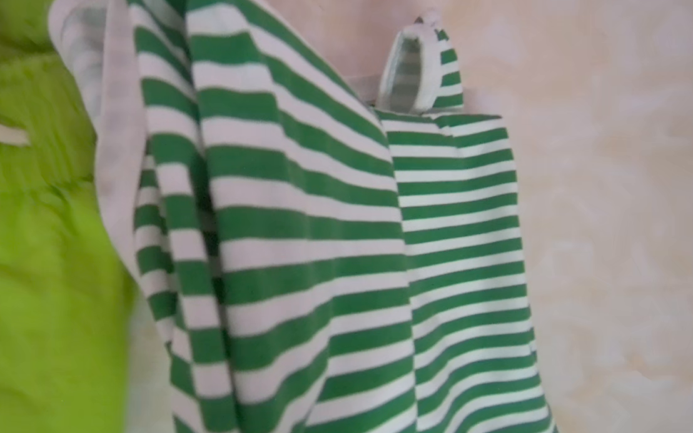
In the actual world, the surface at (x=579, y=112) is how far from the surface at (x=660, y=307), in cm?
Around 9.9 cm, point to point.
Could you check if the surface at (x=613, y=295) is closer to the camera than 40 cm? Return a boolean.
true
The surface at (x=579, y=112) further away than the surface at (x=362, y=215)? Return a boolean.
true
